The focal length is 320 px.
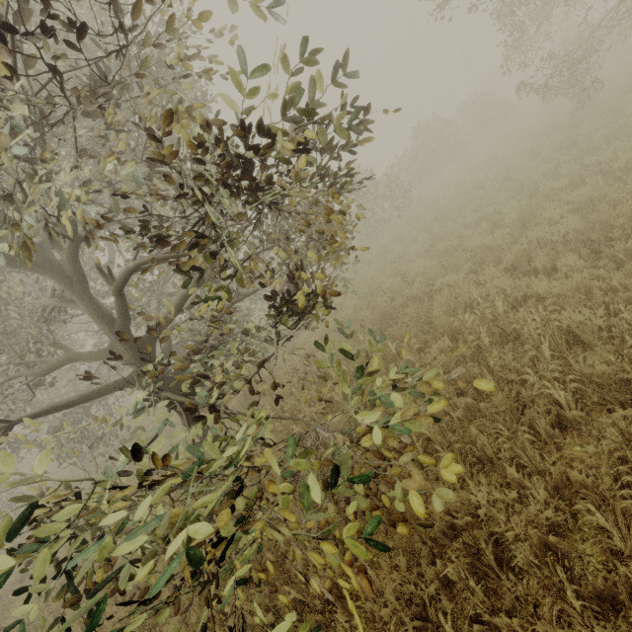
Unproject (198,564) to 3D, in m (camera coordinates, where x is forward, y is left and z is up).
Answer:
(1.15, 0.42, -0.90)

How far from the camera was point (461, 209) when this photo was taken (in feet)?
35.8

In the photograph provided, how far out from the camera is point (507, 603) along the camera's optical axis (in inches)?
99.6

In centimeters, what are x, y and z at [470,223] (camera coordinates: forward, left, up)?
(973, -476, 284)

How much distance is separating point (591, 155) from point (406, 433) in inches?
394

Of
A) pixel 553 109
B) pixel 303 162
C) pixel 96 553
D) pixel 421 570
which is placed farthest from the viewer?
pixel 553 109

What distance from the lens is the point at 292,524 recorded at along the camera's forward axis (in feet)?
6.89

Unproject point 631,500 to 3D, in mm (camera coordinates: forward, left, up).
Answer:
(2416, -2412, -1408)

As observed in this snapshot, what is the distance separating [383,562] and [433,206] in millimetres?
13529

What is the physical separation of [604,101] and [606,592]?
13776mm

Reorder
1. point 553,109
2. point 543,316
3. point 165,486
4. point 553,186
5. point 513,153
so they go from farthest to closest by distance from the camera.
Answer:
point 553,109, point 513,153, point 553,186, point 543,316, point 165,486

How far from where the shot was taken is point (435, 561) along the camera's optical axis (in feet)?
10.6

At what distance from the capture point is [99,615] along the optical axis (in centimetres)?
111

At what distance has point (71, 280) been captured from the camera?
5.14m

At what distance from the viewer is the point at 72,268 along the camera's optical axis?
467cm

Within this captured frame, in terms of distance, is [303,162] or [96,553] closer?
[96,553]

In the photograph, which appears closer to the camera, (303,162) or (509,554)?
(303,162)

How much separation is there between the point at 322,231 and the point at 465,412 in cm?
334

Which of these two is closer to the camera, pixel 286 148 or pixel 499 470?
pixel 286 148

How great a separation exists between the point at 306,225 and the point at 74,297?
4.58m

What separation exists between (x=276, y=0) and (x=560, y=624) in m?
4.65

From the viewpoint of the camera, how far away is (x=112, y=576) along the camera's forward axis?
1.27 m

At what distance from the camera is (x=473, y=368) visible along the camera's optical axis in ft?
14.6
